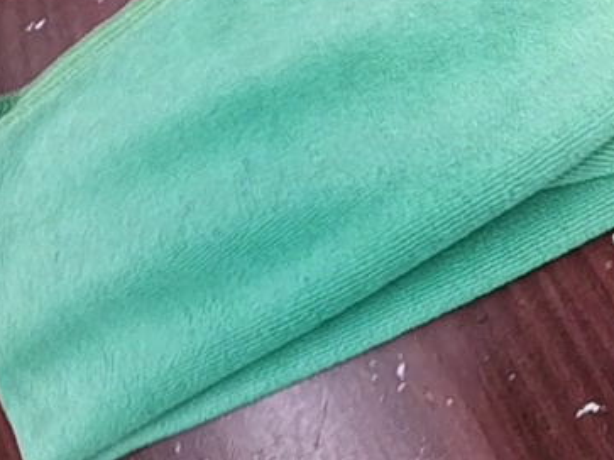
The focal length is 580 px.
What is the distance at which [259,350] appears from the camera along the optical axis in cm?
16.5

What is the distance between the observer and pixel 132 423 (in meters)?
0.180

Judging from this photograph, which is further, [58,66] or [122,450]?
[58,66]

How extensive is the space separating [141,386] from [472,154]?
0.124m

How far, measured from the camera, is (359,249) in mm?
155

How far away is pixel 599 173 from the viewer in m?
0.140

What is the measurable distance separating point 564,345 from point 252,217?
0.096m

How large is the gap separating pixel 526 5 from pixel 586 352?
0.328 ft

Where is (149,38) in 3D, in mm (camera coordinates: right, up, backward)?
(-57, 69, -194)

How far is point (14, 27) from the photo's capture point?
0.248m

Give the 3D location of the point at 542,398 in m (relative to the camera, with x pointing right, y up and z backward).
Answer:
(0.065, -0.046, -0.145)

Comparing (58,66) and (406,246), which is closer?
(406,246)

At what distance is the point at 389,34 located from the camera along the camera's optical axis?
0.530 feet

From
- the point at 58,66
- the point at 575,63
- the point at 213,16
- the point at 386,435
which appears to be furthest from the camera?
the point at 58,66

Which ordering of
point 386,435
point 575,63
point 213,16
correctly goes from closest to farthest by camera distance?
1. point 575,63
2. point 386,435
3. point 213,16

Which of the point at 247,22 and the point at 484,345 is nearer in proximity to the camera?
the point at 484,345

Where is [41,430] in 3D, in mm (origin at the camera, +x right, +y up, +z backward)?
(-103, -72, -194)

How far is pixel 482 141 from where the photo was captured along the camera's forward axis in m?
0.147

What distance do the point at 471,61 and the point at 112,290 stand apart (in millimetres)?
132

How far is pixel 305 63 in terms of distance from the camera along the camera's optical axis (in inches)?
6.74

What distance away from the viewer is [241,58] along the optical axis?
0.178 meters

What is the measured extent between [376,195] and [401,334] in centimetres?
4.1

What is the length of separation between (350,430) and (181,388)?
0.054 m
